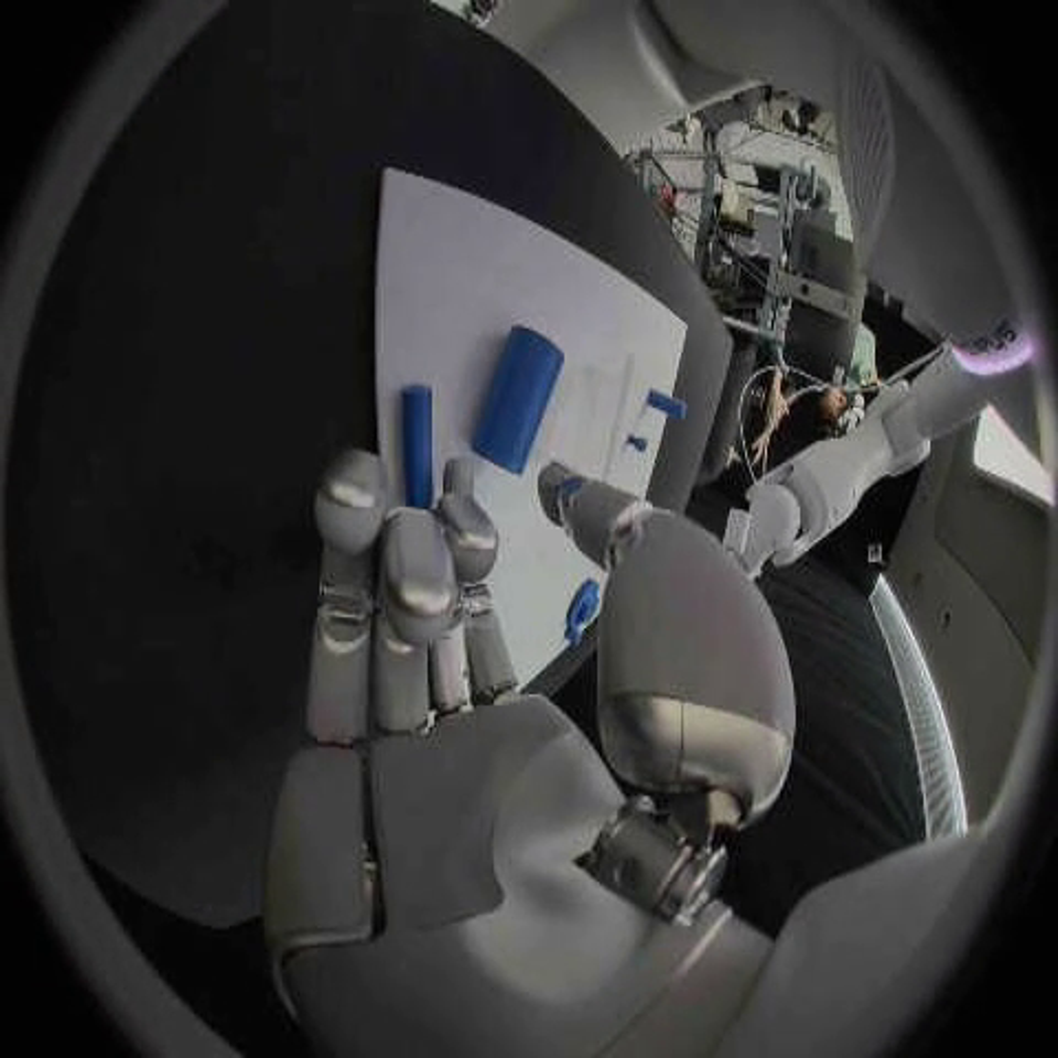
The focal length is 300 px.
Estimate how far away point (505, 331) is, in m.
0.154
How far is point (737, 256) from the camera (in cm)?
85.4
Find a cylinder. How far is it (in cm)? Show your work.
Pixel: (521, 395)
Opposite edges: (488, 389), (546, 410)
Size in the image = sqrt((546 - 488)^2 + (410 - 389)^2) = 62 px
Real size: about 3.3 cm
Distance = focal length * real size / size in the image = 300 * 3.3 / 62 = 16.0 cm
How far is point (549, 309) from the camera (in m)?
0.168
